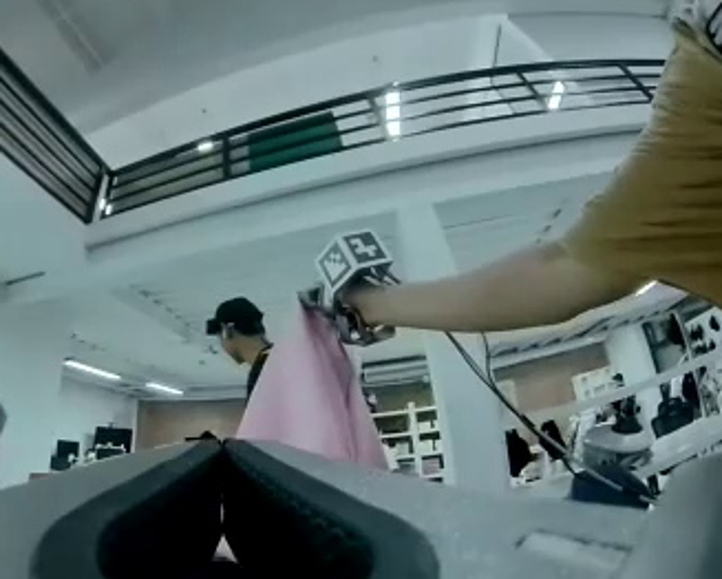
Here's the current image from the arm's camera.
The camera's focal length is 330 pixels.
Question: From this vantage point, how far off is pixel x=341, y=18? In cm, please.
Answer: about 318.3 cm

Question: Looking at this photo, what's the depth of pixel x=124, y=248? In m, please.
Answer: about 2.007 m

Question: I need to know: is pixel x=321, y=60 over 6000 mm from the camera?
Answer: no

